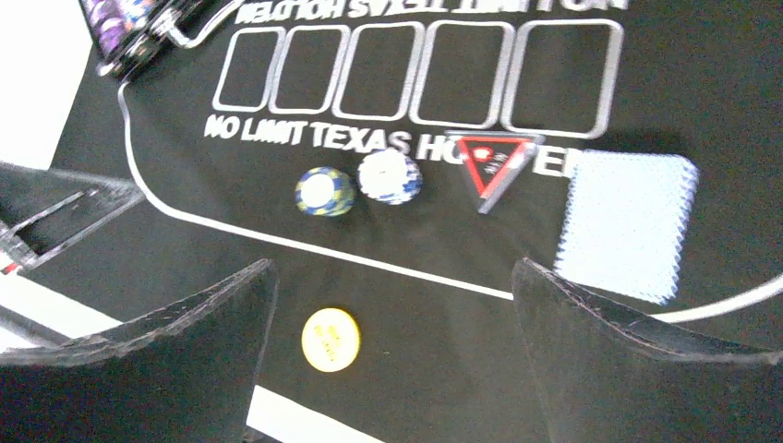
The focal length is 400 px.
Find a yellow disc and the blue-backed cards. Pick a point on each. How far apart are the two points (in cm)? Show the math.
Yellow disc: at (331, 339), depth ~ 32.7 cm
Blue-backed cards: at (628, 226), depth ~ 25.0 cm
Difference in the image plane ~ 22.1 cm
Depth difference = 32.7 - 25.0 = 7.7 cm
Distance = sqrt(difference in the image plane**2 + depth difference**2) = sqrt(22.1**2 + 7.7**2) = 23.4 cm
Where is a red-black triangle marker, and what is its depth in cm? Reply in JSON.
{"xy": [494, 166], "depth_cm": 29.9}
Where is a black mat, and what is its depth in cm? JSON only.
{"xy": [434, 305], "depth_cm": 30.6}
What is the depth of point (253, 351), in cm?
12.8
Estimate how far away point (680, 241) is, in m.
0.24
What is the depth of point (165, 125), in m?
0.46
